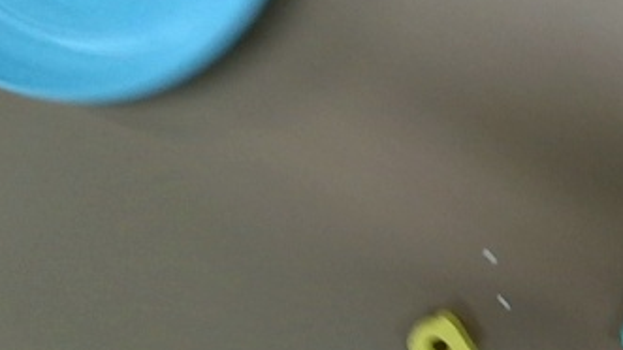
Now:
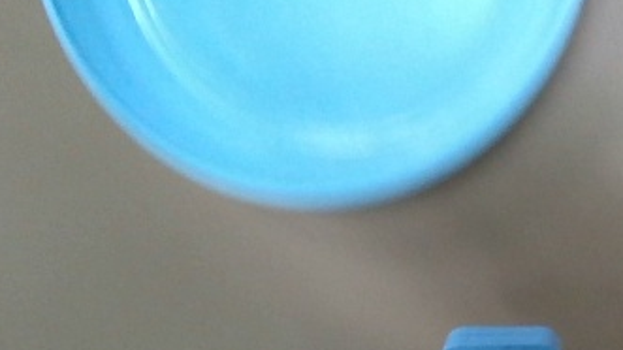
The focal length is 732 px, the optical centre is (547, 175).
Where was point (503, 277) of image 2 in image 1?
[347, 117]
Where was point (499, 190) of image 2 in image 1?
[316, 41]
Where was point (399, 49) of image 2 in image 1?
out of view
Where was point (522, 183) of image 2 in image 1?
[333, 28]
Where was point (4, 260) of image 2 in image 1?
out of view
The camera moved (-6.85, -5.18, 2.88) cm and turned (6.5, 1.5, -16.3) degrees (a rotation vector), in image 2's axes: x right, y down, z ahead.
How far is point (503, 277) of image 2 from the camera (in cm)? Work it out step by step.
In image 1: (347, 117)
Lens distortion: small
With the camera's turn undone = (347, 117) rotated by (-6.5, -1.5, 16.3) degrees = (341, 142)
Disparity in x = 341 - 503 = -162 px
Pixels from centre = 341 - 547 = -206 px
Depth = (focal length * move right - pixels from centre * move ahead) / disparity = (732 * (-6.85) - (-206) * 2.88) / (-162) = (-5014.2 - (-593.28)) / (-162) = -4420.92 / (-162) = 27.3 cm
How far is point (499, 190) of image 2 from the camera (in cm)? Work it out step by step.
In image 1: (316, 41)
Lens distortion: small
With the camera's turn undone = (316, 41) rotated by (-6.5, -1.5, 16.3) degrees = (335, 63)
Disparity in x = 335 - 499 = -164 px
Pixels from centre = 335 - 547 = -212 px
Depth = (focal length * move right - pixels from centre * move ahead) / disparity = (732 * (-6.85) - (-212) * 2.88) / (-164) = (-5014.2 - (-610.56)) / (-164) = -4403.64 / (-164) = 26.9 cm
